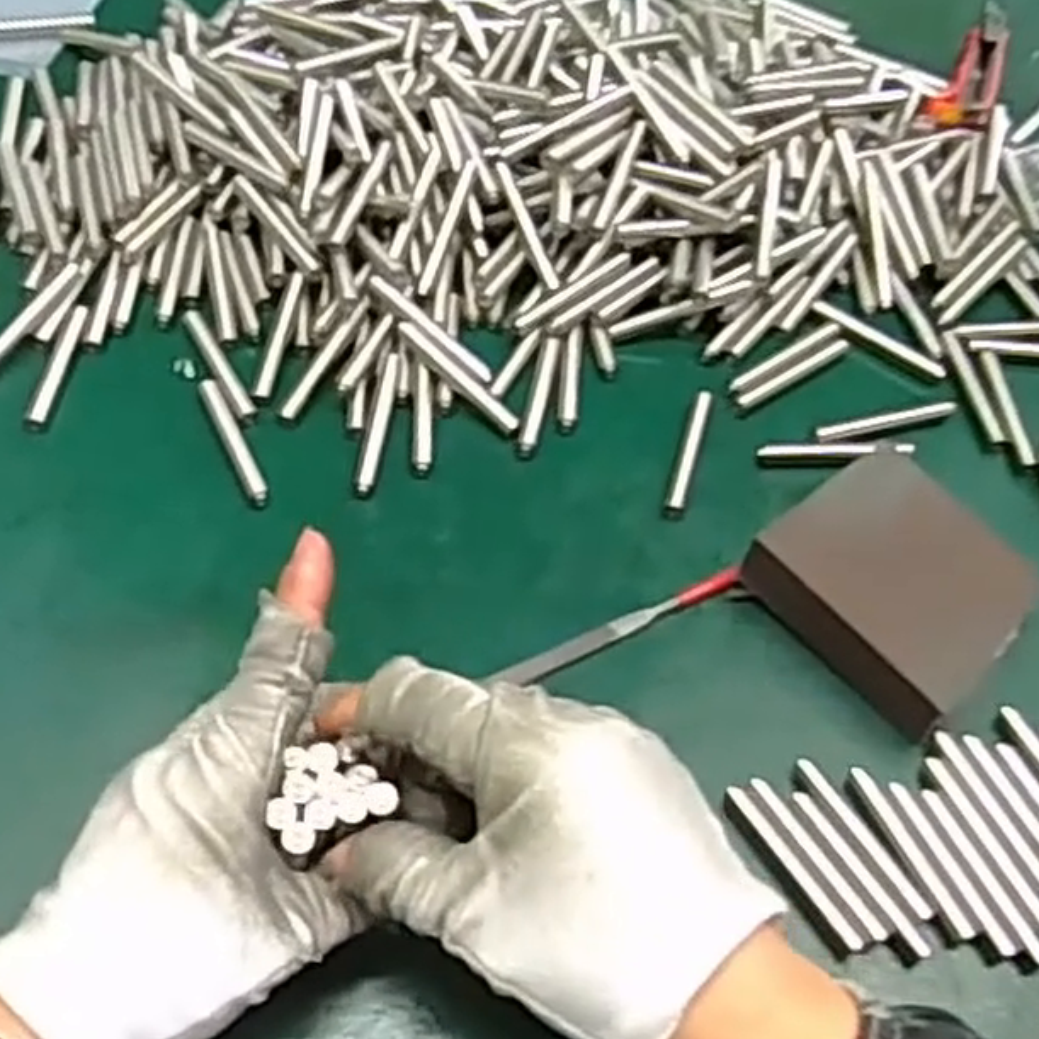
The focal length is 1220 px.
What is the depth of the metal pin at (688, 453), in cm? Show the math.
Edges: (706, 389), (670, 518)
True size ≈ 4.9 cm
Size in the image = sqrt((706 - 670)^2 + (518 - 389)^2) = 134 px
Distance = focal length * true size / size in the image = 1220 * 4.9 / 134 = 44.6 cm
